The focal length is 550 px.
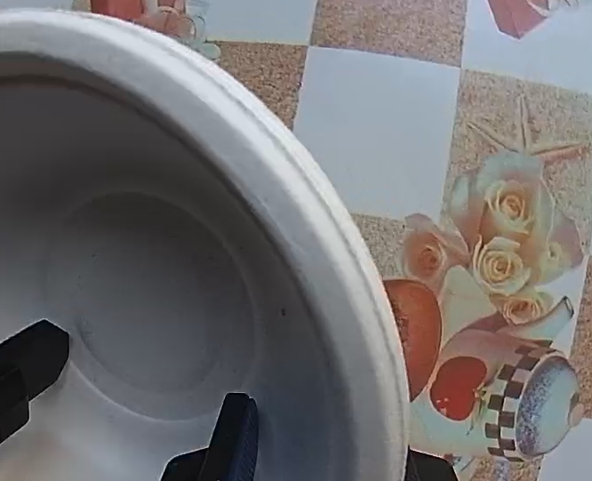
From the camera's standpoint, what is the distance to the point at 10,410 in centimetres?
11.6

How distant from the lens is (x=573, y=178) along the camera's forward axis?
187 mm

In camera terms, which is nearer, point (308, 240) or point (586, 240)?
point (308, 240)

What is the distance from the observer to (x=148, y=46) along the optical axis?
0.067 m

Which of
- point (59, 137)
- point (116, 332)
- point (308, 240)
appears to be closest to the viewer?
point (308, 240)

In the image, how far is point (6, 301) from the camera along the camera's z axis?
0.435ft

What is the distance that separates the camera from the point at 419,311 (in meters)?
0.197

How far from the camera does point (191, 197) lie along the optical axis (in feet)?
0.382

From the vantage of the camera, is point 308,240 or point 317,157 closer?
point 308,240

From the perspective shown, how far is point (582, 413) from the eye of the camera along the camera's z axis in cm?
18.2

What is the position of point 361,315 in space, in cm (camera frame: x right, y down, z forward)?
(0.8, 0.9, 6.7)

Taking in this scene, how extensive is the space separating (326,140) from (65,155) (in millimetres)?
113

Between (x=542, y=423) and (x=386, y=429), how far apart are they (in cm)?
14.7

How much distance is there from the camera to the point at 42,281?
13.5 cm

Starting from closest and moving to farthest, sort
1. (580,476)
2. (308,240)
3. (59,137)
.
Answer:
(308,240) → (59,137) → (580,476)

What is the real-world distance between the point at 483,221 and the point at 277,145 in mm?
146

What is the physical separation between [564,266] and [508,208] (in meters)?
0.030

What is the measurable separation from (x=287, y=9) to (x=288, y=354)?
15.3cm

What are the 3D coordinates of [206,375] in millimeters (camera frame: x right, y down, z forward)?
(-22, 33, 131)

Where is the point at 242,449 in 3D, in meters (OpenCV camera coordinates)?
(-0.010, 0.038, 0.096)

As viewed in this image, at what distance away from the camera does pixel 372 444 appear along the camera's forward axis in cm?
7.2

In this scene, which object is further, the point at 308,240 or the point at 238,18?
the point at 238,18
